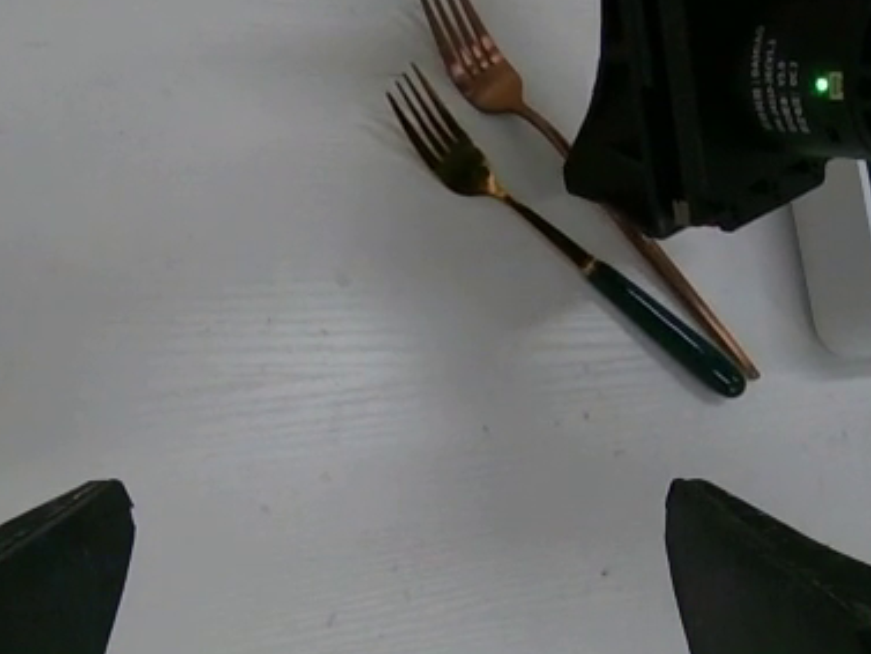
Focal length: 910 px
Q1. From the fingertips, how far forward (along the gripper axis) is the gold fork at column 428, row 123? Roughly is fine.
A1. 0.23 m

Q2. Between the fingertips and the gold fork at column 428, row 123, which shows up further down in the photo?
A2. the fingertips

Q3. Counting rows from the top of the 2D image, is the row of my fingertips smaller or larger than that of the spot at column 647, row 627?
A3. smaller

